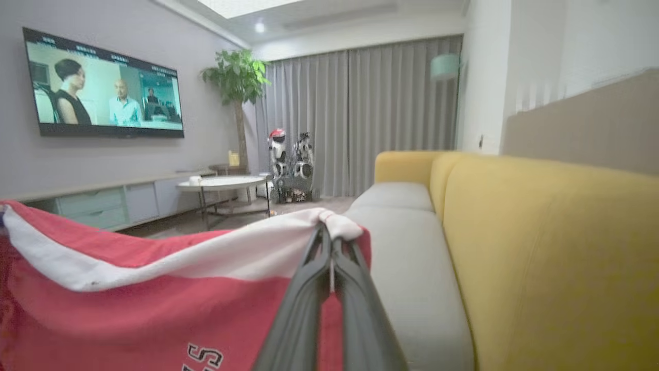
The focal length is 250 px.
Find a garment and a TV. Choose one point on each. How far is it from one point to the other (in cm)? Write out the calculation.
Garment: pixel (124, 111), depth ~ 221.1 cm
TV: pixel (106, 93), depth ~ 205.5 cm
Gap across the image ~ 10.9 cm
Depth gap = 221.1 - 205.5 = 15.6 cm
Distance = sqrt(gap across the image**2 + depth gap**2) = sqrt(10.9**2 + 15.6**2) = 19.0 cm
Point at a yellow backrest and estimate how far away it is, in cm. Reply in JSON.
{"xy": [550, 222], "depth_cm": 38.8}
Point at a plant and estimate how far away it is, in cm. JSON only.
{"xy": [237, 75], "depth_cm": 314.3}
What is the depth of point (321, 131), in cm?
387.0
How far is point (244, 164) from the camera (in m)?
3.450
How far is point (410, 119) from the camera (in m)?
3.437
